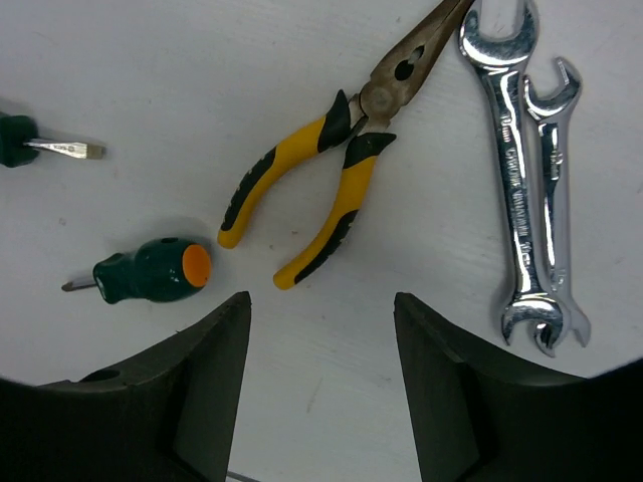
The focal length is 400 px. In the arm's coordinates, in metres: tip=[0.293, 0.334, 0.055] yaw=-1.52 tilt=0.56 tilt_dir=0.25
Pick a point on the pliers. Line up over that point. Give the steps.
Pliers: at (360, 119)
Going straight down, the gripper lands at: (336, 253)
Offset right in the picture ≈ 0.011 m
Offset up in the picture ≈ 0.068 m
Picture right, in the arm's axes = (cos(yaw), sin(yaw)) = (cos(-1.52), sin(-1.52)) = (0.051, -0.999)
Picture up, in the arm's axes = (-sin(yaw), cos(yaw)) = (0.999, 0.051)
Move = offset right × picture right + offset up × picture up = 0.011 × (0.051, -0.999) + 0.068 × (0.999, 0.051) = (0.068, -0.008) m
New position = tip + move = (0.293, 0.334) + (0.068, -0.008) = (0.361, 0.326) m
Length of the move = √(0.068² + (-0.008)²) = 0.068 m
Lined up to begin with (within 0.02 m)? 0.068 ≥ 0.02, so no
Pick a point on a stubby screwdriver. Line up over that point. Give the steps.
Stubby screwdriver: at (168, 270)
Going straight down, the gripper lands at: (336, 253)
Offset right in the picture ≈ -0.079 m
Offset up in the picture ≈ -0.002 m
Picture right, in the arm's axes = (cos(yaw), sin(yaw)) = (cos(-1.52), sin(-1.52)) = (0.051, -0.999)
Picture up, in the arm's axes = (-sin(yaw), cos(yaw)) = (0.999, 0.051)
Move = offset right × picture right + offset up × picture up = -0.079 × (0.051, -0.999) + (-0.002) × (0.999, 0.051) = (-0.006, 0.079) m
New position = tip + move = (0.293, 0.334) + (-0.006, 0.079) = (0.287, 0.413) m
Length of the move = √((-0.006)² + 0.079²) = 0.079 m
Lined up to begin with (within 0.02 m)? 0.079 ≥ 0.02, so no
